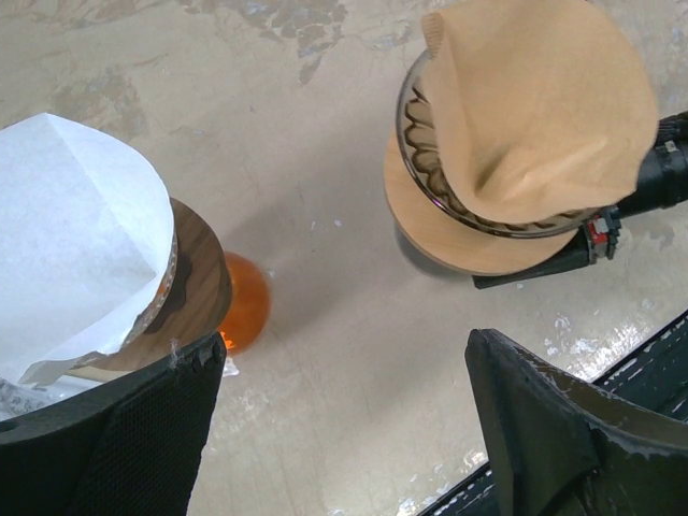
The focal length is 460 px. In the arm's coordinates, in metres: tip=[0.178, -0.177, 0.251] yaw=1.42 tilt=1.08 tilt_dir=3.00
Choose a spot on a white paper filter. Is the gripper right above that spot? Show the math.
White paper filter: pixel (44, 212)
Where the gripper would land: (372, 364)
Offset right in the picture ≈ -0.142 m
Offset up in the picture ≈ 0.059 m
Picture right, in the arm's axes = (cos(yaw), sin(yaw)) = (cos(1.42), sin(1.42)) = (0.150, 0.989)
Picture up, in the arm's axes = (-sin(yaw), cos(yaw)) = (-0.989, 0.150)
Move = offset right · picture right + offset up · picture up = -0.142 · (0.150, 0.989) + 0.059 · (-0.989, 0.150) = (-0.080, -0.132) m
Goal = tip + move = (0.178, -0.177) + (-0.080, -0.132) = (0.098, -0.309) m
Distance to move = √((-0.080)² + (-0.132)²) = 0.154 m
Lined up (within 0.02 m)? 0.154 ≥ 0.02, so no
